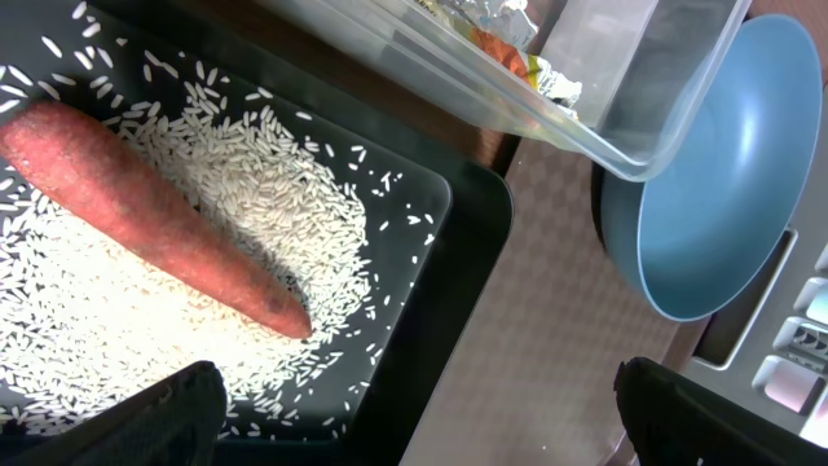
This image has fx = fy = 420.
If you want to line up with the carrot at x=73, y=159, is it a left or a right move?
A: right B: left
B
In the hand cam, gripper up or down to aim squarely at the carrot?
A: down B: up
B
Approach-axis distance from fingertips to the carrot, please.
A: 0.17 meters B: 0.05 meters C: 0.09 meters D: 0.03 meters
B
